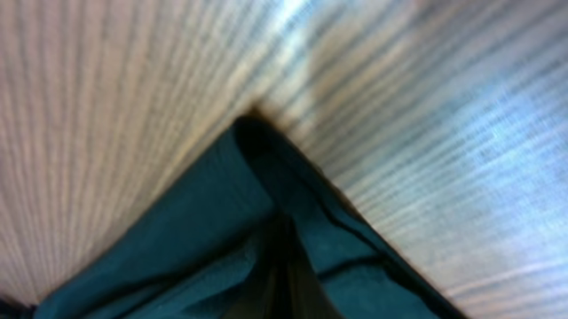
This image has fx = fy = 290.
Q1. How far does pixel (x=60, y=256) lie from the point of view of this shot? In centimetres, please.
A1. 30.6 centimetres

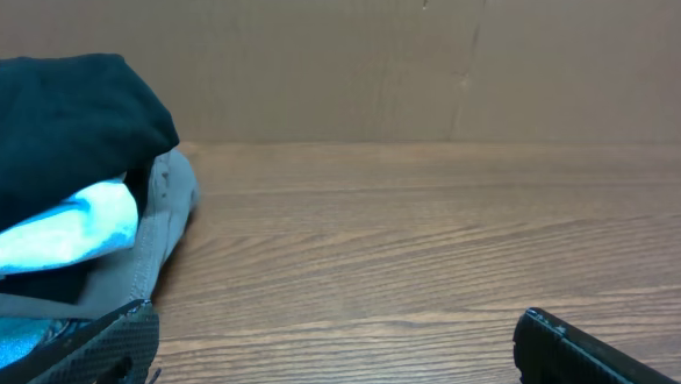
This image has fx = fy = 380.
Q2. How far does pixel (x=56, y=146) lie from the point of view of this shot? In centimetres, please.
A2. 22.1 centimetres

